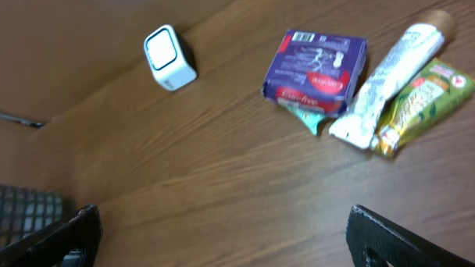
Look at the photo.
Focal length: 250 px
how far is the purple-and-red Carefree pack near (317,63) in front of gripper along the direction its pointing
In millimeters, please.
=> about 306 millimeters
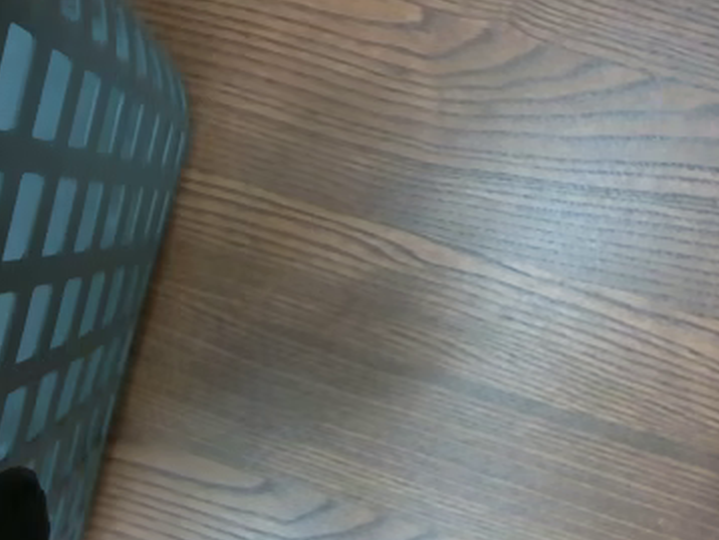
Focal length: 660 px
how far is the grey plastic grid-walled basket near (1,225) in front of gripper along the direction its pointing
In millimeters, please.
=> about 94 millimeters
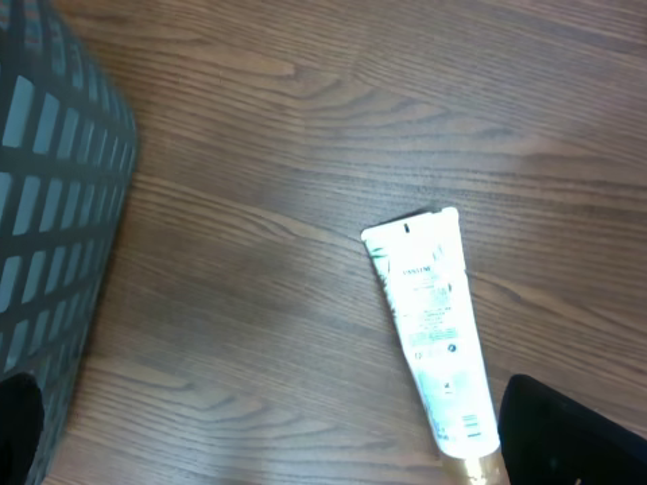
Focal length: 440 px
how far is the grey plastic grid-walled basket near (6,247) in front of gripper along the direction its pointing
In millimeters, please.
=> about 90 millimeters
